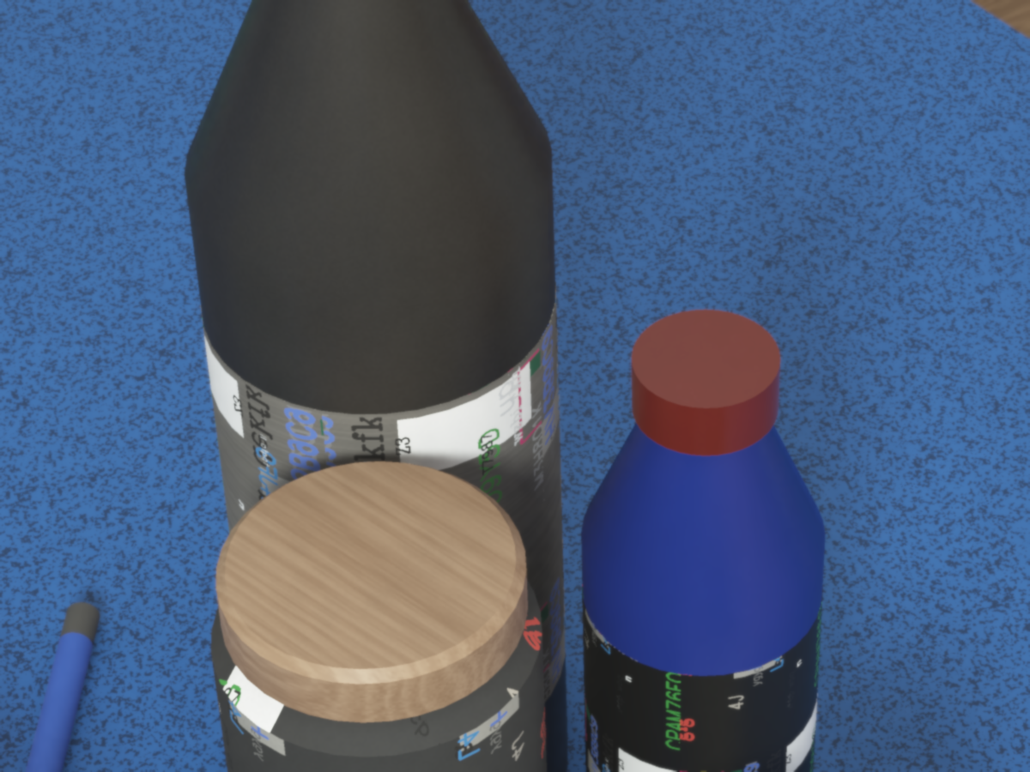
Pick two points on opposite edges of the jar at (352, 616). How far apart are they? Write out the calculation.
Real size ≈ 6.6 cm
Edge pixels: (215, 616), (540, 616)
Size in pixels = 540 − 215 = 325 px
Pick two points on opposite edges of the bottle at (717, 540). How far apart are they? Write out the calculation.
Real size ≈ 5.1 cm
Edge pixels: (581, 540), (824, 540)
Size in pixels = 824 − 581 = 243 px
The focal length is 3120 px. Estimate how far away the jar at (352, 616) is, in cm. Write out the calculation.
Distance = focal length × real size / size in pixels = 3120 × 6.6 / 325 = 63.4 cm
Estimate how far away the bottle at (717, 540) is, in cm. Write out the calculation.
Distance = focal length × real size / size in pixels = 3120 × 5.1 / 243 = 65.5 cm
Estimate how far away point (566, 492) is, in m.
0.835
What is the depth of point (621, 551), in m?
0.645
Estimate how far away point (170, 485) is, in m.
0.842
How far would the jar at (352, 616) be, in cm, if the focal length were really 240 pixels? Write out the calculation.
Distance = focal length × real size / size in pixels = 240 × 6.6 / 325 = 4.9 cm
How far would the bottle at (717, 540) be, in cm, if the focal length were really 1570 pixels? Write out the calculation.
Distance = focal length × real size / size in pixels = 1570 × 5.1 / 243 = 33.0 cm
